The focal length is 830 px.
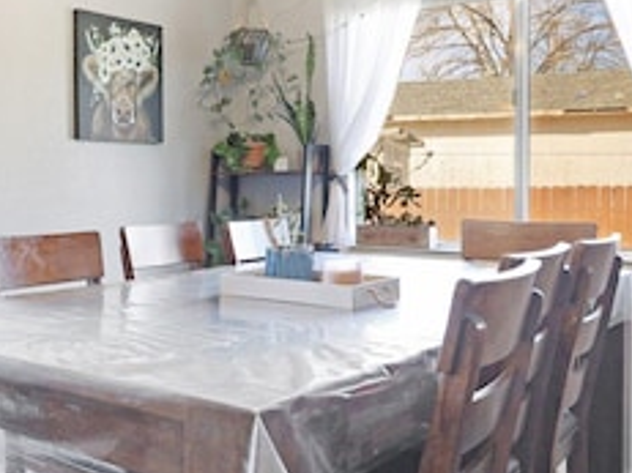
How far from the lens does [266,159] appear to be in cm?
414

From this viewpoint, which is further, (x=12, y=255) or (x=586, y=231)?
(x=586, y=231)

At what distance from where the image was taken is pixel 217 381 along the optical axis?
124 centimetres

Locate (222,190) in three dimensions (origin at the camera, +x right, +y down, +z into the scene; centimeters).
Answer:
(-51, -25, 438)

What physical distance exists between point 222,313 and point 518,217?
7.56 feet

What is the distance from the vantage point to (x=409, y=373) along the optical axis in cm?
144

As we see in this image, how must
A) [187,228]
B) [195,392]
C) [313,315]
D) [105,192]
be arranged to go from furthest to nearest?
[105,192] > [187,228] > [313,315] > [195,392]

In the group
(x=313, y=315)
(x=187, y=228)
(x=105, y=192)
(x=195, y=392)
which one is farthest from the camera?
(x=105, y=192)

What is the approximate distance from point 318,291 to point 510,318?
2.15ft

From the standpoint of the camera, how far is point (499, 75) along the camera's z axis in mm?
3924

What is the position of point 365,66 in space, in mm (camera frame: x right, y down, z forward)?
(199, -791, 3978)

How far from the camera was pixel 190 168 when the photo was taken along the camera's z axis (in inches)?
167

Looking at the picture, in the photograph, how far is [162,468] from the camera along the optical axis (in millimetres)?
1175

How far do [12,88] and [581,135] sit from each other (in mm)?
2356

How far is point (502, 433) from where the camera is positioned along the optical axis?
1.58 metres

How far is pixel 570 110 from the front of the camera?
3.80 meters

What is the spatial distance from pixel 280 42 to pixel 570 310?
2723 mm

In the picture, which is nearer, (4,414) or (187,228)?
(4,414)

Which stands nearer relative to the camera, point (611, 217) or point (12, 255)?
point (12, 255)

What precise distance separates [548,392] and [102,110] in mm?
2341

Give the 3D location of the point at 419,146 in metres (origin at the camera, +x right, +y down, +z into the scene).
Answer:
(0.45, -0.43, 4.11)

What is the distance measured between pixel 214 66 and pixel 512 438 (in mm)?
3003

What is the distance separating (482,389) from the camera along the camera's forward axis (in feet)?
4.87
